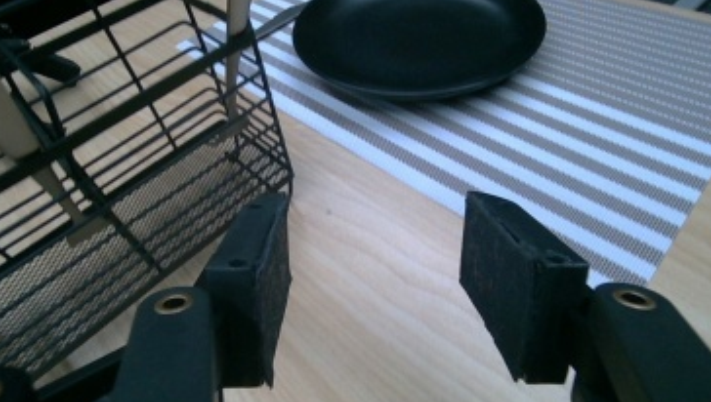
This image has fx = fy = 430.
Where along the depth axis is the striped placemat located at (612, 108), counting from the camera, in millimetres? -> Close to 315 millimetres.
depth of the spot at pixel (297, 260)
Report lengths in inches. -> The camera is 10.2 inches from the spot at pixel (297, 260).
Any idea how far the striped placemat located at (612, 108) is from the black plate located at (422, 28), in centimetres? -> 17.3 centimetres or so.
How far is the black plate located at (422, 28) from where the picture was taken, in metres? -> I'd estimate 0.390 metres.
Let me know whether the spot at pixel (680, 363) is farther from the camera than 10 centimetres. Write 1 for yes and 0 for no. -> 0
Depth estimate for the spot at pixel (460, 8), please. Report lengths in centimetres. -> The camera is 39.9 centimetres from the spot at pixel (460, 8).
